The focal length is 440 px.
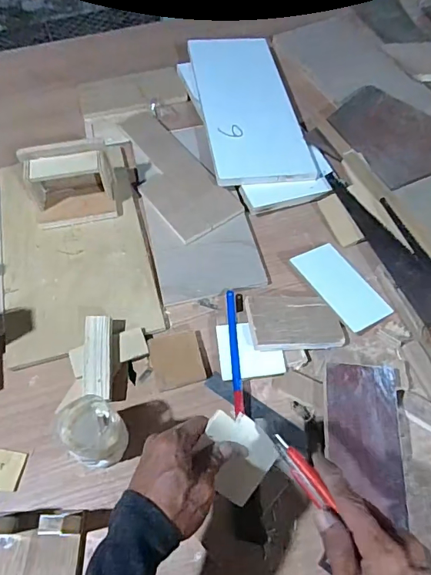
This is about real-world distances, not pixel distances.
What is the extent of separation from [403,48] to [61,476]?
3.551 feet

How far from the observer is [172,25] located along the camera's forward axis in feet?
3.395

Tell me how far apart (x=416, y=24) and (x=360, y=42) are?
159 mm

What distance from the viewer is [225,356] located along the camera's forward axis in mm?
610

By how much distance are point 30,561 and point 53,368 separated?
22.7 cm

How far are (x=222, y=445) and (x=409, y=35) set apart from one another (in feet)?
3.421

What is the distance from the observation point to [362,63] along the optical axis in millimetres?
973

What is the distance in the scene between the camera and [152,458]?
368 millimetres

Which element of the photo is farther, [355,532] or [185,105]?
[185,105]

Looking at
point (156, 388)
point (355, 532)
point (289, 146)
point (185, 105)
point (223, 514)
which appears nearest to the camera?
point (355, 532)

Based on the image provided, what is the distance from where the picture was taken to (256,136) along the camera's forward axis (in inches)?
31.26

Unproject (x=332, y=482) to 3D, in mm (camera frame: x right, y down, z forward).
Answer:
(95, 157, 354)

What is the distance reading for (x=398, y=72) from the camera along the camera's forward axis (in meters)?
0.951

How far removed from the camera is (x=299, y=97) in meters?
0.890

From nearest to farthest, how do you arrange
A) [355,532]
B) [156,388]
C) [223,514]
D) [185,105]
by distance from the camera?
[355,532], [223,514], [156,388], [185,105]

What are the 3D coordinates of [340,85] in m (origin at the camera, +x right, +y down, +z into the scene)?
(0.263, -0.424, 0.919)

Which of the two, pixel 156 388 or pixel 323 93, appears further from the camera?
pixel 323 93

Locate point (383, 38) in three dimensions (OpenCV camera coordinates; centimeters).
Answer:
(38.9, -57.4, 100.9)

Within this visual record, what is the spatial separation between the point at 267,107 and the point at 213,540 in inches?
28.89

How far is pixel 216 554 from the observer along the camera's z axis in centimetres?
48.6

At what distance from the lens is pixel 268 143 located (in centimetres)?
78.2

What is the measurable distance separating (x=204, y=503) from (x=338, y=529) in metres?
0.105
